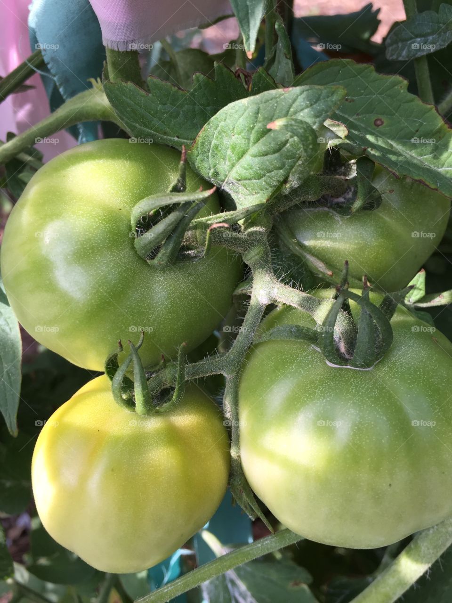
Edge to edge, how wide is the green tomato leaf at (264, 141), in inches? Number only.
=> 1.1
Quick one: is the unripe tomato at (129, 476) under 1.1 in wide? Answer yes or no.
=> no
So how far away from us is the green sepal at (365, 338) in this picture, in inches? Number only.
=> 10.4
